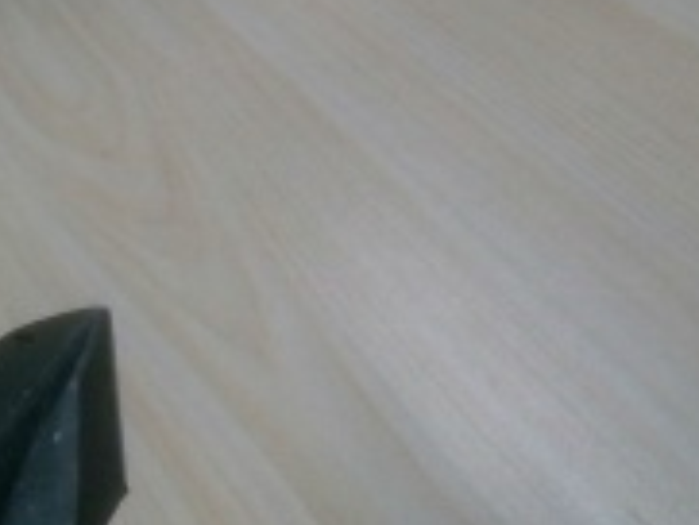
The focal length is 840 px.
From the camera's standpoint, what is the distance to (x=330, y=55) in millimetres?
221

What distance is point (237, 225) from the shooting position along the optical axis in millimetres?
189

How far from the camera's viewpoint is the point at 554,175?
7.21 inches

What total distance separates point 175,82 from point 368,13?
5.5cm

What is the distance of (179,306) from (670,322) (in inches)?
3.88

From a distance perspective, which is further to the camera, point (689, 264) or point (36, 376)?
point (689, 264)

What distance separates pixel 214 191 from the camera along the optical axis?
197 mm

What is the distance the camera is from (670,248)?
166mm

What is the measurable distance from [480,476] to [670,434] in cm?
3.3

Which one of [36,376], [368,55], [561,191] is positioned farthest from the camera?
[368,55]

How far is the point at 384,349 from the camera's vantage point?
0.16 metres

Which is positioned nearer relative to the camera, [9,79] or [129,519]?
[129,519]

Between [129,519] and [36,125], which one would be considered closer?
[129,519]

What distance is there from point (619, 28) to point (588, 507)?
0.12 m

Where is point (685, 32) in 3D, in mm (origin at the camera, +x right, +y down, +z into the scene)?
(82, -56, 204)

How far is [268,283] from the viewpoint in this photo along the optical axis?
17.8cm

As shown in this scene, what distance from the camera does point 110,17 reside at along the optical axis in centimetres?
24.8

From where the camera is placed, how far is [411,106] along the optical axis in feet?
0.67

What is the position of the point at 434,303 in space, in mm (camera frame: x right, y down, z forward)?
(17, 8, 168)

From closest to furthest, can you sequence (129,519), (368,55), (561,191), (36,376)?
(36,376)
(129,519)
(561,191)
(368,55)

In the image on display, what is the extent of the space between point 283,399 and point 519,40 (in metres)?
0.11

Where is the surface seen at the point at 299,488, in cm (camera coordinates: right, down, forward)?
(-0.9, 4.0, 14.9)
